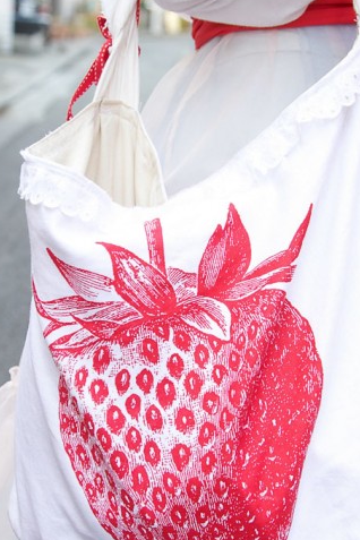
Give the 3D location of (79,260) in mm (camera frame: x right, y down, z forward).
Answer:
(-110, -10, 1152)

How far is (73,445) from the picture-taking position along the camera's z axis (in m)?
1.17

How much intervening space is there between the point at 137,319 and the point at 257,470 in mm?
210

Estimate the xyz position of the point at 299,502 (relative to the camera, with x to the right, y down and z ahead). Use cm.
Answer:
(13, 25, 112)

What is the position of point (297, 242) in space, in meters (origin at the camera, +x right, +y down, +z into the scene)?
(0.13, -0.03, 1.13)

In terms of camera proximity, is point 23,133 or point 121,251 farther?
point 23,133

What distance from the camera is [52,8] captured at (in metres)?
27.0

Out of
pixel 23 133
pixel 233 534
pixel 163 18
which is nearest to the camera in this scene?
pixel 233 534

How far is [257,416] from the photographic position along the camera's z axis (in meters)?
1.11

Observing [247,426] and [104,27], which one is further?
[104,27]

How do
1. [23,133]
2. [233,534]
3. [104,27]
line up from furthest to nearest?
[23,133] > [104,27] > [233,534]

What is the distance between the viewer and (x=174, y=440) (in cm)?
110

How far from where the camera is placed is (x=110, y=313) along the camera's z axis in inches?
45.6

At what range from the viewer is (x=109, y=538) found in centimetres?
115

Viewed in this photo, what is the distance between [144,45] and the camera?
23.0 meters

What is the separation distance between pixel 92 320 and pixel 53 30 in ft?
73.1

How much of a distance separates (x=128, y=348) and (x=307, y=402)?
20cm

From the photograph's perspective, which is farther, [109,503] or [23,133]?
[23,133]

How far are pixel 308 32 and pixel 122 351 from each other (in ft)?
1.51

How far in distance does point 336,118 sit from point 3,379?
283 centimetres

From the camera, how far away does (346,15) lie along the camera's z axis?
126cm

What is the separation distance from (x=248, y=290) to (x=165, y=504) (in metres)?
0.24

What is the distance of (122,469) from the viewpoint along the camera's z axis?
3.67 ft
